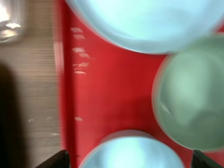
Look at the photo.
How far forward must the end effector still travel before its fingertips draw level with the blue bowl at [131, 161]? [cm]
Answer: Roughly 9.7 cm
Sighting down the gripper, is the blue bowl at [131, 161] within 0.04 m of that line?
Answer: No
